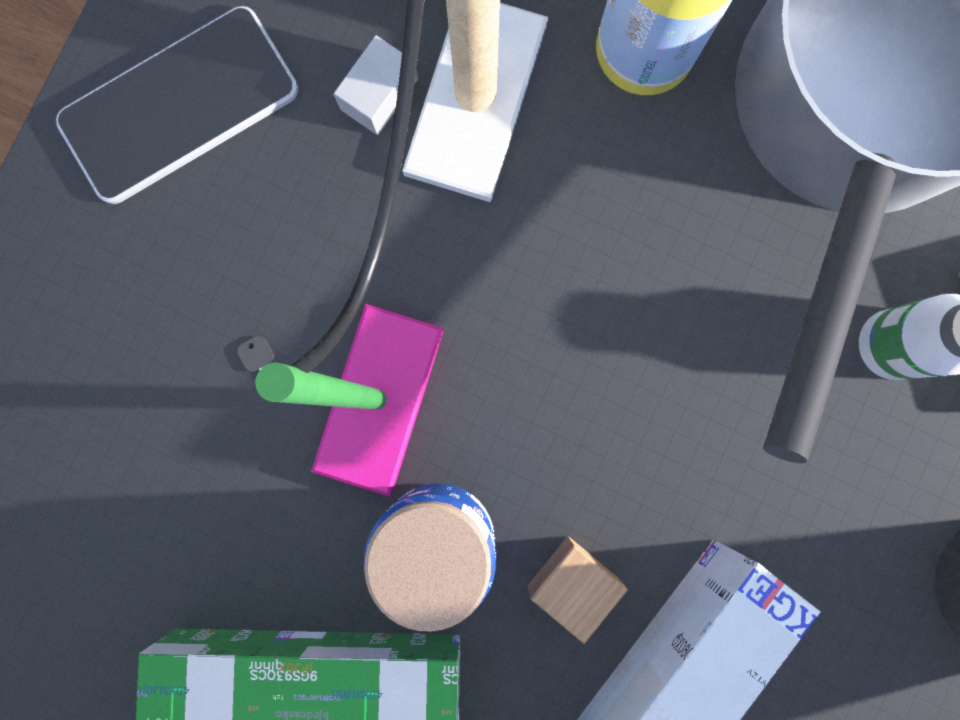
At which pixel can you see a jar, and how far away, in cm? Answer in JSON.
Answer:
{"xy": [431, 557], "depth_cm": 43.0}

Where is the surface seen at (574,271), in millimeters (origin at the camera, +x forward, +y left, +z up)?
(545, -61, 57)

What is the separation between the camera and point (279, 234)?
1.797ft

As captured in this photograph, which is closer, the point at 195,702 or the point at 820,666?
the point at 195,702

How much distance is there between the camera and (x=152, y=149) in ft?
1.783

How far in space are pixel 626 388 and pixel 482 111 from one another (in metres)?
0.197

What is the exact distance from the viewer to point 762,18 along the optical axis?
0.506 meters

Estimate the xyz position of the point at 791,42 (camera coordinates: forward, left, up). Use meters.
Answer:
(0.550, -0.202, 0.205)

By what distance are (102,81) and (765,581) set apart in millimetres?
507

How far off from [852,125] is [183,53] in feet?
1.420

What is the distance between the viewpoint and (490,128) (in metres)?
0.536

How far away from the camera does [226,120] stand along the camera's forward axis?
0.545m

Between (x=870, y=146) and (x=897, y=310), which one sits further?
(x=870, y=146)

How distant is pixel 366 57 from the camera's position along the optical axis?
525mm

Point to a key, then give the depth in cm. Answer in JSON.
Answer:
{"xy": [255, 354], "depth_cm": 53.9}

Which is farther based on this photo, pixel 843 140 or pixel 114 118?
pixel 114 118

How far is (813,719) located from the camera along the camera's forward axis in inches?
20.67

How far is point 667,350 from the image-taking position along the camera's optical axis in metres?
0.541

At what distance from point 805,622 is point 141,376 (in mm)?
417
